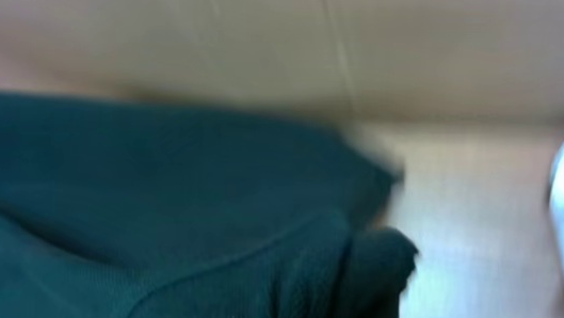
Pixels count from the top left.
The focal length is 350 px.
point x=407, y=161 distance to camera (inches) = 18
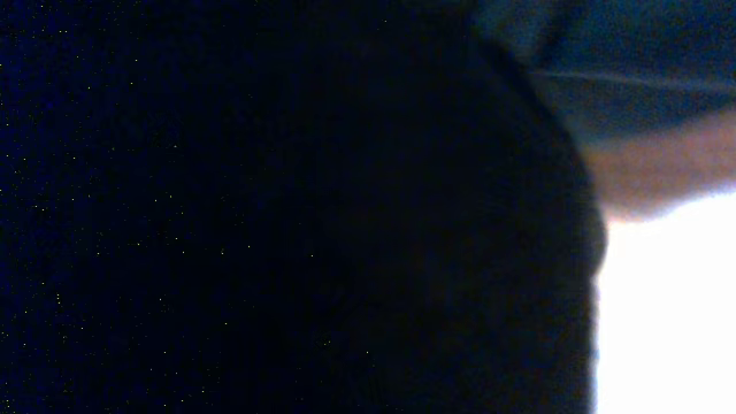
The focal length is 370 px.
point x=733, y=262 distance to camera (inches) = 5
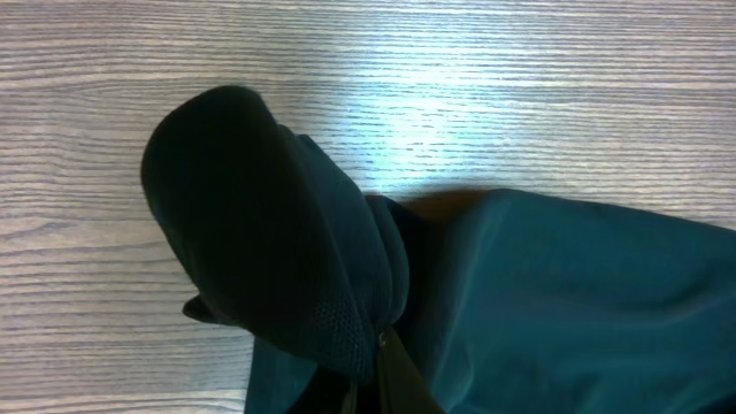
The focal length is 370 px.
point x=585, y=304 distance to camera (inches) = 11
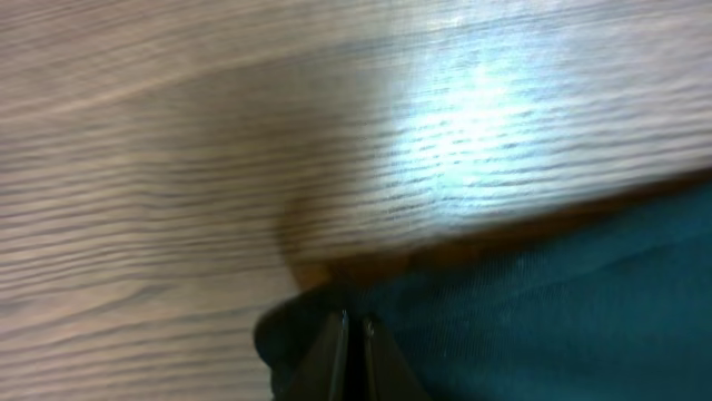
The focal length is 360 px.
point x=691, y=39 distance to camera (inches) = 5
